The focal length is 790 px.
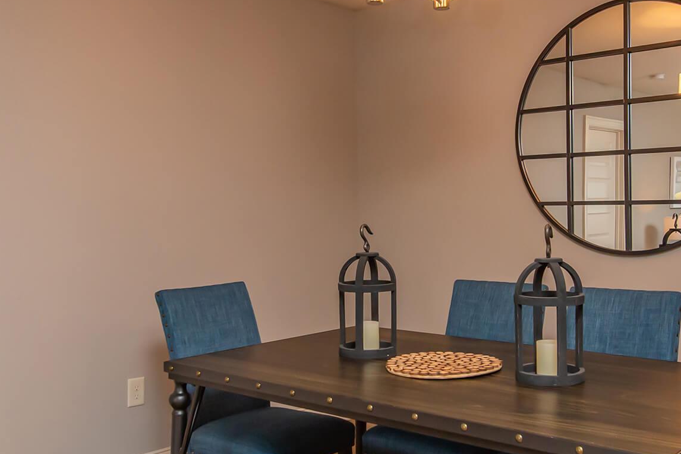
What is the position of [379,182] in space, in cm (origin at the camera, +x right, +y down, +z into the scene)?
(23, -25, 447)

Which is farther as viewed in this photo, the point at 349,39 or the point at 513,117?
the point at 349,39

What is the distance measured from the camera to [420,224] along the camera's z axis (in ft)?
14.0

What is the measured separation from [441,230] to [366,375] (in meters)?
2.02

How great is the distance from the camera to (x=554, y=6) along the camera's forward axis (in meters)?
3.68

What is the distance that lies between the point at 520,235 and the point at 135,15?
2023 mm

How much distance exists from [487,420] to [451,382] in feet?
1.22

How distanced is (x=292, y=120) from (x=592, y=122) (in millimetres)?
1567

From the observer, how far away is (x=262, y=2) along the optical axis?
4084 mm

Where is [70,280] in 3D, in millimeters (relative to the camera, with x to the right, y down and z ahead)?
(-1095, 221, 3312)

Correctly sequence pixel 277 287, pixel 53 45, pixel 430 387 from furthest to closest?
pixel 277 287, pixel 53 45, pixel 430 387

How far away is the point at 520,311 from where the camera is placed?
2.11m

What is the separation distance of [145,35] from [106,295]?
115cm

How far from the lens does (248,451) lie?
101 inches

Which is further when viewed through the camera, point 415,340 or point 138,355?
point 138,355

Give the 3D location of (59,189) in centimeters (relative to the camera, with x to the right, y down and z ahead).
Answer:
(-112, -15, 328)

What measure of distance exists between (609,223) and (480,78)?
1.02 metres

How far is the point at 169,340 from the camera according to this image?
9.12 feet

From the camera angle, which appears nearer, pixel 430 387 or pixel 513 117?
pixel 430 387

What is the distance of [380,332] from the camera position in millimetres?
2925

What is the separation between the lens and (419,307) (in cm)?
427

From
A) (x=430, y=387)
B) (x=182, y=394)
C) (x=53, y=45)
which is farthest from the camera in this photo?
(x=53, y=45)

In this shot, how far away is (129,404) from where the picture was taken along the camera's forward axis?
3.50 m
